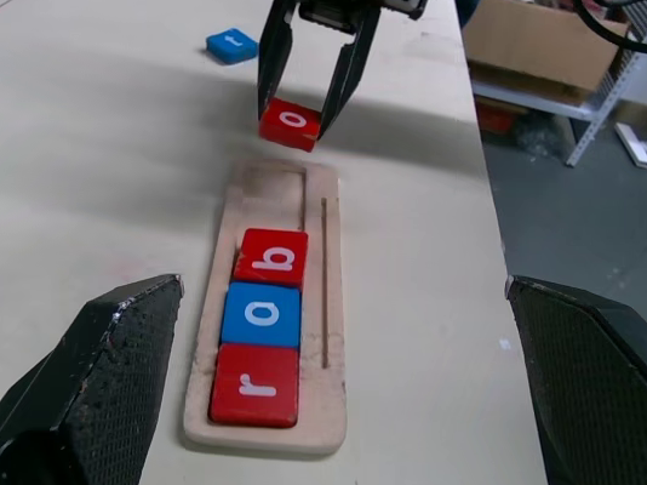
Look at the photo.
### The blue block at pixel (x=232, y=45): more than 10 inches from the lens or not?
Yes

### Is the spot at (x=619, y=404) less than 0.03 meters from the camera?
No

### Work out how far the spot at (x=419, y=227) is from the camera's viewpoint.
271 millimeters

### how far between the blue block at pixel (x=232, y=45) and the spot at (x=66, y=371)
350 millimeters

